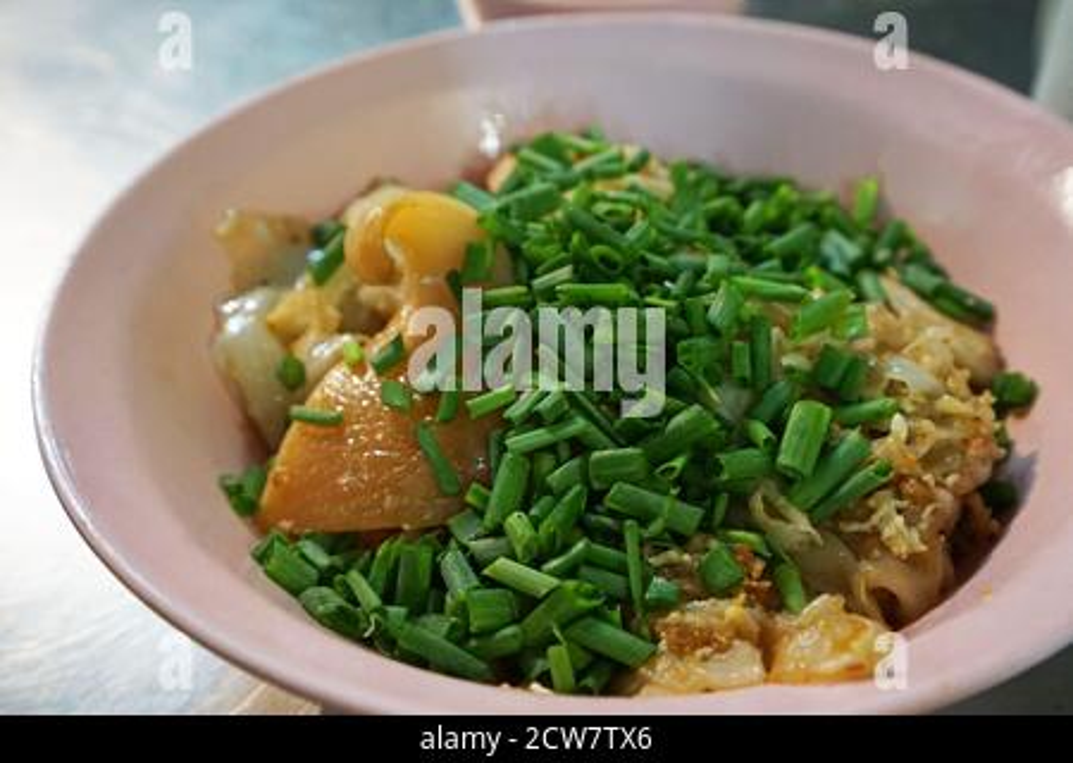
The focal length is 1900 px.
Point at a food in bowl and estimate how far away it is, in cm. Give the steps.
Position in the image: (585, 475)
Endpoints: (220, 368), (1007, 454)
Apparent span = √((1007 − 220)² + (454 − 368)²) = 792 px
Real span ≈ 12.1 cm
Distance = focal length × real span ÷ apparent span = 1900 × 12.1 ÷ 792 = 29.0 cm
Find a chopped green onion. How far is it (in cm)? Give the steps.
Position in the image: (654, 506)
Endpoints: (609, 494), (699, 520)
Apparent span = √((699 − 609)² + (520 − 494)²) = 94 px
Real span ≈ 1.4 cm
Distance = focal length × real span ÷ apparent span = 1900 × 1.4 ÷ 94 = 28.3 cm
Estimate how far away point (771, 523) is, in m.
0.282
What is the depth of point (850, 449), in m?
0.282
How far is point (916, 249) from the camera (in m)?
0.343
